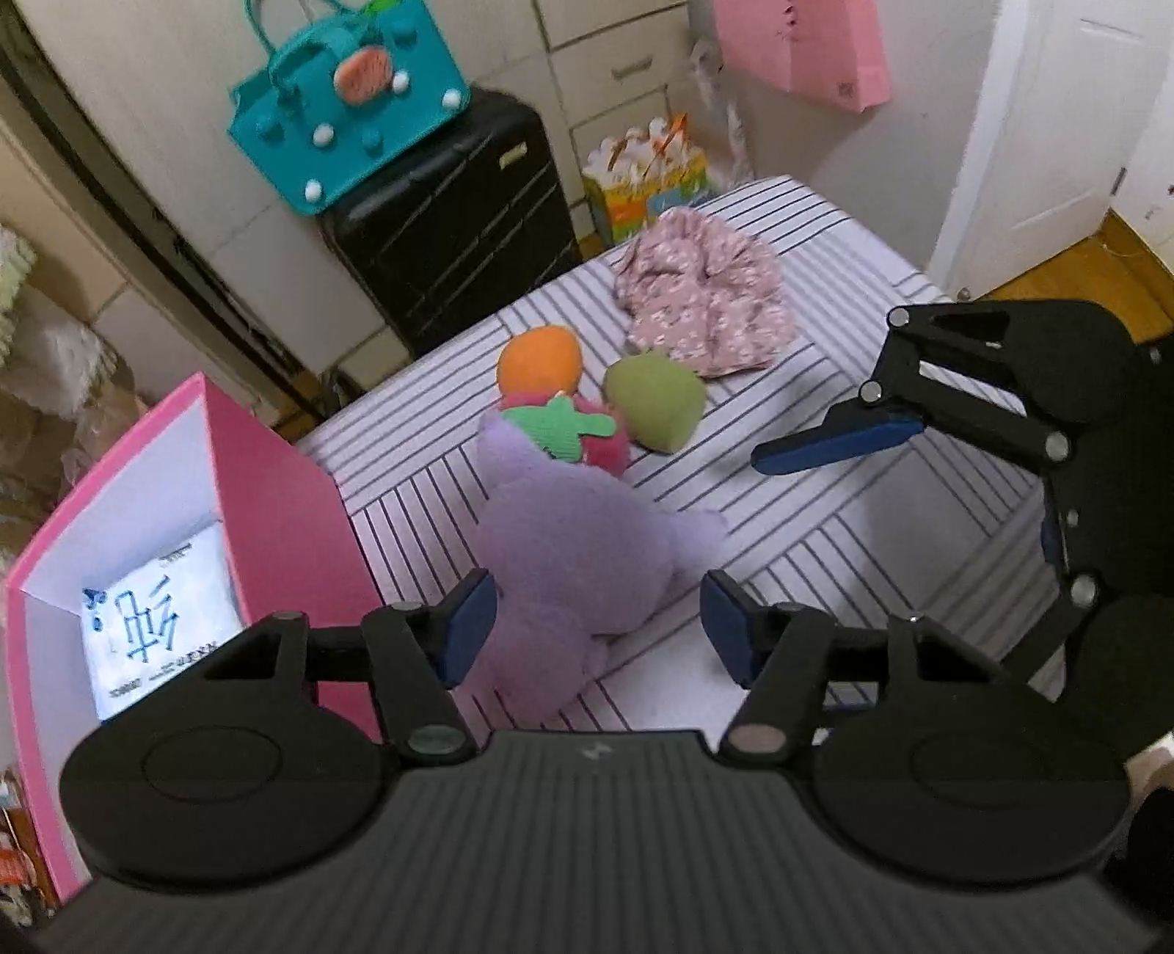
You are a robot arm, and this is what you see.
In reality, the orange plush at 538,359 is 1.6 inches wide.
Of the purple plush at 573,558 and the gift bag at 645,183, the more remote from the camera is the gift bag.
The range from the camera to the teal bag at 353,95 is 20.5 inches.
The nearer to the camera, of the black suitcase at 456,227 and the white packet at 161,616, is the white packet.
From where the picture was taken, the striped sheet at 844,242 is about 11.8 inches away.
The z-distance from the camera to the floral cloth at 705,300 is 9.9 inches.
